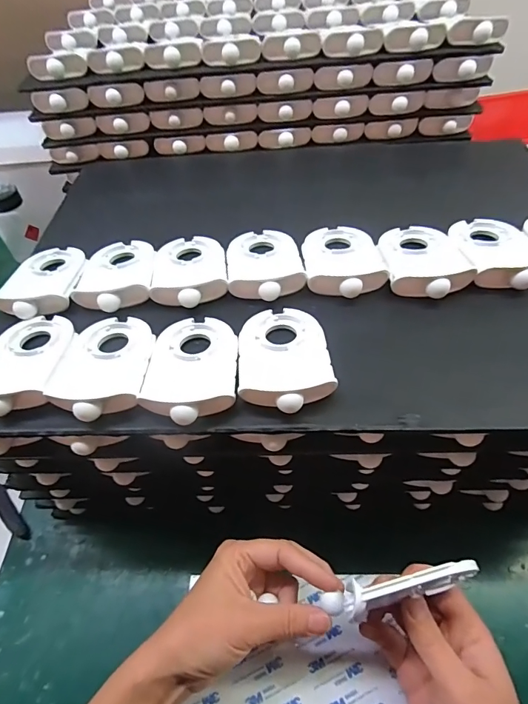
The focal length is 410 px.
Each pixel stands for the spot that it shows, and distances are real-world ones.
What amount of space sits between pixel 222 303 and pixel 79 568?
10.27 inches

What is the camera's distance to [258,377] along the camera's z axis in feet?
0.833

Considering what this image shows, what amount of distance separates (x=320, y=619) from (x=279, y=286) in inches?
8.89

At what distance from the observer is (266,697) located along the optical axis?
27.5 cm

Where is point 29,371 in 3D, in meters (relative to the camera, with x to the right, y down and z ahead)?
(-0.152, 0.014, 0.265)

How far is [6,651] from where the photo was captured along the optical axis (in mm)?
298

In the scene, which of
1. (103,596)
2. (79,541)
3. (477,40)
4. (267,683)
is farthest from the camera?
(477,40)

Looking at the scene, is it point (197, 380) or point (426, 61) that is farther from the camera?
point (426, 61)

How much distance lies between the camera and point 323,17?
1.590 ft

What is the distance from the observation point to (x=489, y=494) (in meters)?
0.331

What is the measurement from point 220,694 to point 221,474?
0.163 meters

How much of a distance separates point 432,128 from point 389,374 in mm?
351

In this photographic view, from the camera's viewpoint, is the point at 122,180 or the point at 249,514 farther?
the point at 122,180

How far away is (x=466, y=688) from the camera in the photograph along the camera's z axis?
8.71 inches

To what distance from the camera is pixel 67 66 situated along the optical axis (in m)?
0.436

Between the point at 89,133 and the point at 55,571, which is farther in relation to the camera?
the point at 89,133

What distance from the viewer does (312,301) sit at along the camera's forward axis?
0.308 metres

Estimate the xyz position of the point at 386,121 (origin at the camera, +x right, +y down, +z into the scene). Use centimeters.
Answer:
(13.3, -24.8, 47.7)

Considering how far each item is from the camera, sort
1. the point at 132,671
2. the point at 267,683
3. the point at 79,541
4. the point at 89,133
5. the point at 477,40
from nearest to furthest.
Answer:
the point at 132,671, the point at 267,683, the point at 79,541, the point at 477,40, the point at 89,133

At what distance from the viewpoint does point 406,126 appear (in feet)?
1.595

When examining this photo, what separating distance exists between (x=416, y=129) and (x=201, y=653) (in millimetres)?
541

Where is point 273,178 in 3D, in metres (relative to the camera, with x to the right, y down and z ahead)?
(0.010, -0.190, 0.480)

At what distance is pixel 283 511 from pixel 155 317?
21.3 cm
